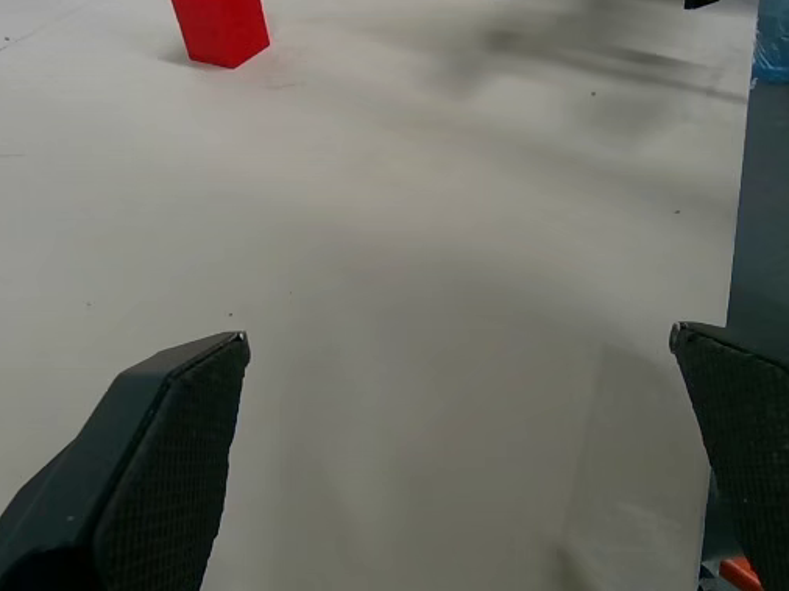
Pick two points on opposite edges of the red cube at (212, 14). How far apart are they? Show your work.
Physical span: about 4.2 cm
Opposite edges: (180, 25), (260, 0)
Apparent span = sqrt((260 - 180)^2 + (25 - 0)^2) = 84 px
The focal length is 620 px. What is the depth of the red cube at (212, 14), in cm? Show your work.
Depth = focal length * physical span / apparent span = 620 * 4.2 / 84 = 31.0 cm
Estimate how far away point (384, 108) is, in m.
0.277
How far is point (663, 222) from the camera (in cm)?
21.6
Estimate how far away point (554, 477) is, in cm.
15.1
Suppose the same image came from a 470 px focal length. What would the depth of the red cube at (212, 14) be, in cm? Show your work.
Depth = focal length * physical span / apparent span = 470 * 4.2 / 84 = 23.5 cm
